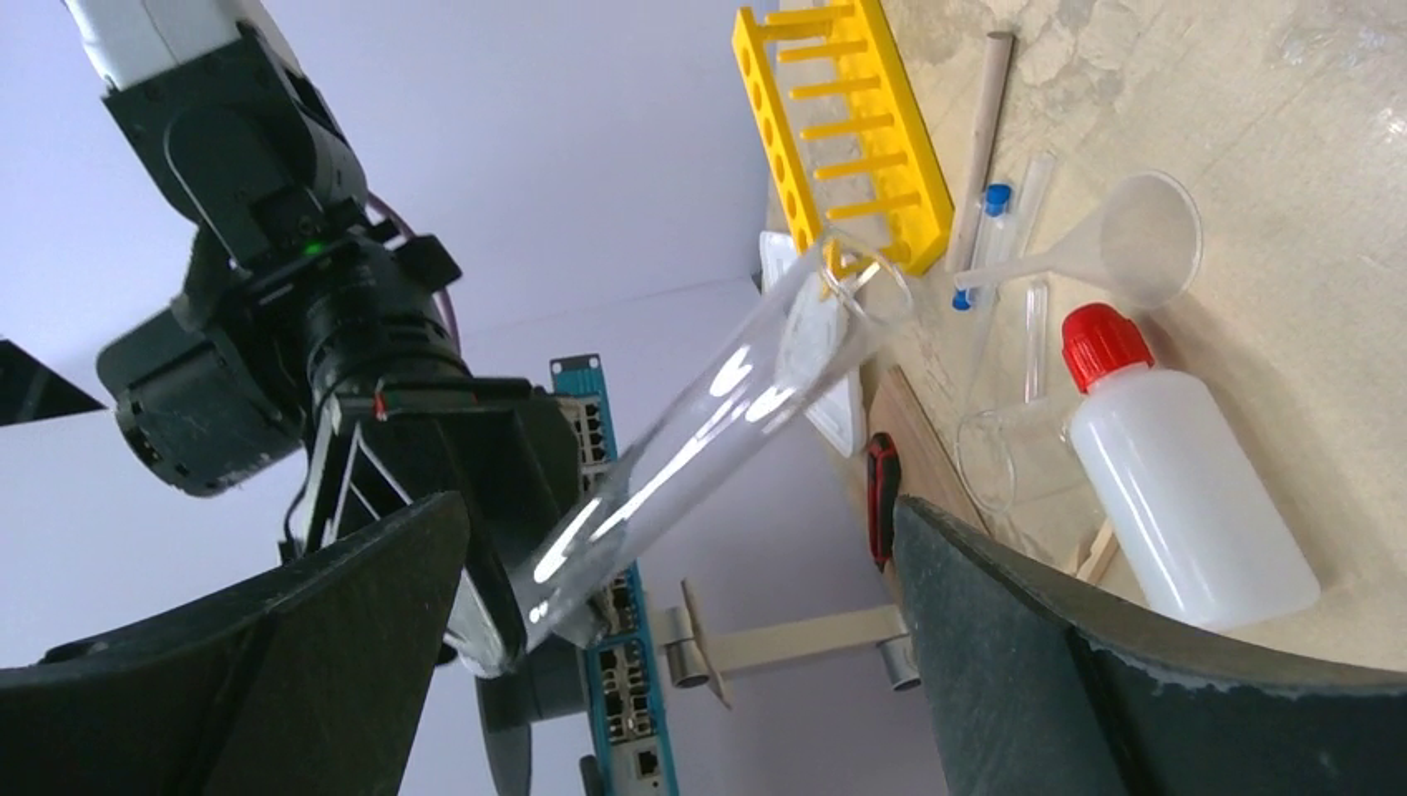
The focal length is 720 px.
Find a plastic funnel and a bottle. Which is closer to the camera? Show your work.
Plastic funnel: pixel (1130, 249), depth ≈ 34.8 cm
Bottle: pixel (1223, 572), depth ≈ 27.8 cm
Depths: 27.8 < 34.8
Closer to the camera: bottle
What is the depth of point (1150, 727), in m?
0.062
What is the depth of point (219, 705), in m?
0.074
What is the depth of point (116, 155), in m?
0.733
